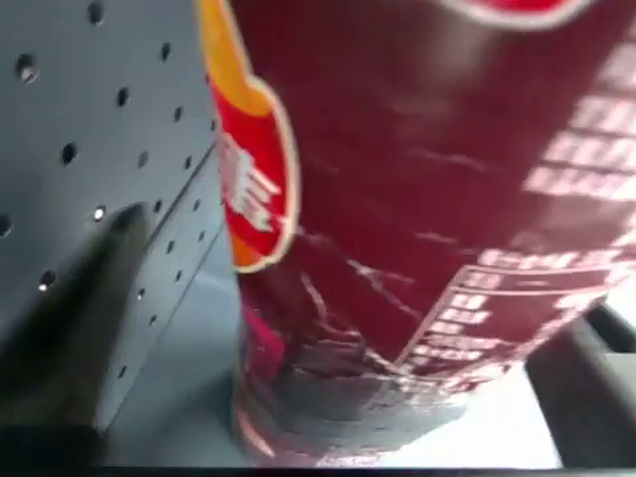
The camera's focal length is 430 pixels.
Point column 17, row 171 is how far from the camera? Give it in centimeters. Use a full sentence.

Measured from the camera, point column 17, row 171 is 10.2 centimeters away.

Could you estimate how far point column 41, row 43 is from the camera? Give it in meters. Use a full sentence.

The distance from the camera to point column 41, row 43 is 0.100 meters.

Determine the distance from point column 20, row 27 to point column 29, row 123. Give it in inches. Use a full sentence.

A straight line from point column 20, row 27 to point column 29, row 123 would be 0.9 inches long.

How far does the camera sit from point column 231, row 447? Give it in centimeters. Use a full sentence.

Point column 231, row 447 has a depth from the camera of 15.7 centimeters.

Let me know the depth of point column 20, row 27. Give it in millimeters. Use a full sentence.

Seen from the camera, point column 20, row 27 lies at a depth of 93 millimeters.

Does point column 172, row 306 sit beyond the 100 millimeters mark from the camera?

Yes.

